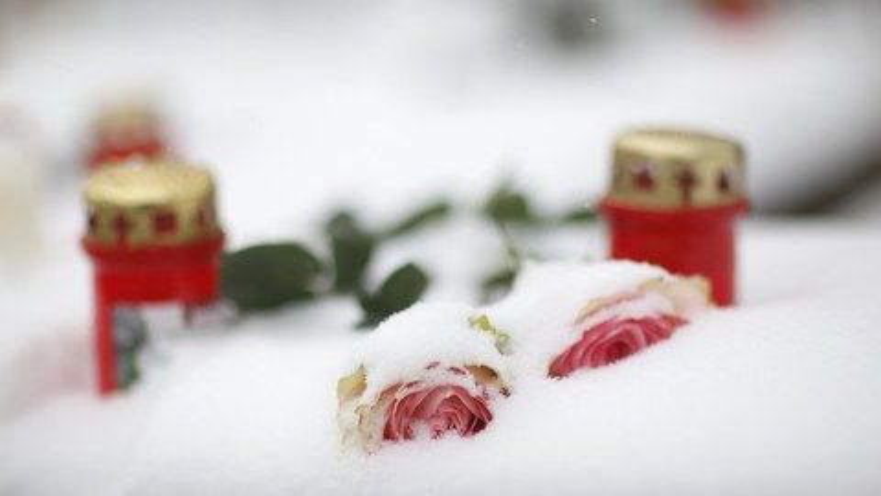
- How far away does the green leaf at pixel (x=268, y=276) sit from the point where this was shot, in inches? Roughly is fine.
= 32
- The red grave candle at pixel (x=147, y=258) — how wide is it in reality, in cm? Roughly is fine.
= 6
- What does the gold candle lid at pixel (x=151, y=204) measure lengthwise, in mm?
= 57
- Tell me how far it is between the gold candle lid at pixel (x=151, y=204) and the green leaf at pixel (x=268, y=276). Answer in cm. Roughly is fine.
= 9
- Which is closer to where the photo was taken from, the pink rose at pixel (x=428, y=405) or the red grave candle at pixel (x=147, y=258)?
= pink rose
